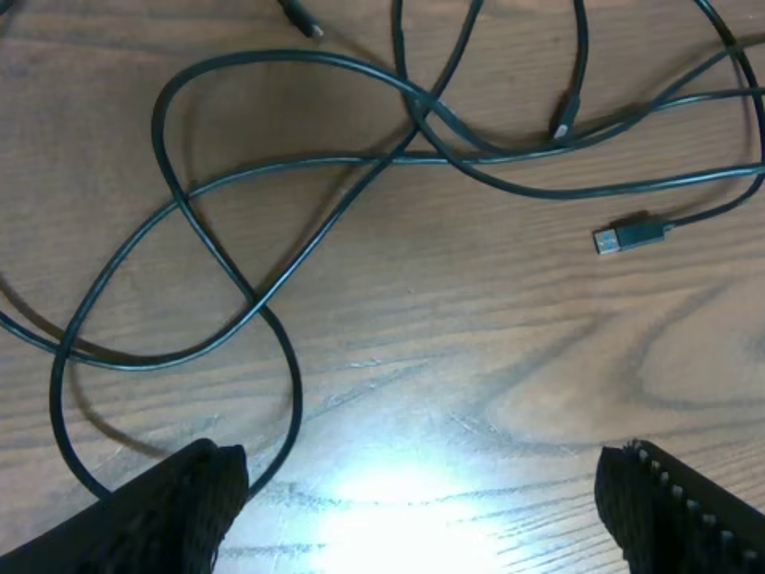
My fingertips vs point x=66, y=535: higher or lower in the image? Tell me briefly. In the image, the fingertips appear higher than point x=66, y=535.
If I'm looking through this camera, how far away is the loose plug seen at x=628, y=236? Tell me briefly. It's about 0.298 metres away.
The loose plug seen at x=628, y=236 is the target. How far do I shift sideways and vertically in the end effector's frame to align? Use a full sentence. It's 0.118 metres to the right and 0.033 metres down in the gripper's frame.
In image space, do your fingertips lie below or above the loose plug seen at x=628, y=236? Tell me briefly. In the frame, the fingertips are below the loose plug seen at x=628, y=236.
